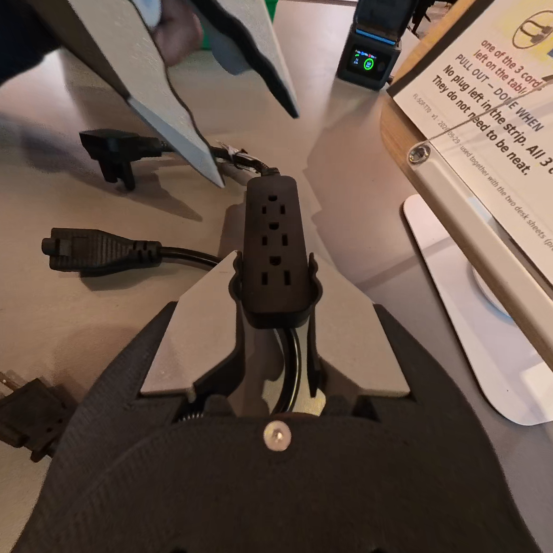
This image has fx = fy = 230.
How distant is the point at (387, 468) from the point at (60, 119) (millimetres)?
357 mm
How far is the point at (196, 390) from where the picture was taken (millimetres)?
63 mm
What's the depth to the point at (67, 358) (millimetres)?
149 mm
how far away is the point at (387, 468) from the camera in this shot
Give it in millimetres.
45 mm
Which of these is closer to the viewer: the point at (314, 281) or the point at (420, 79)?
the point at (314, 281)
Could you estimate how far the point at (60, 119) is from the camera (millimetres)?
231 mm
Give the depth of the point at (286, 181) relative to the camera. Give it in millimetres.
178 mm
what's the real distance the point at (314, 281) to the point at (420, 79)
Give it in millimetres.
165 mm
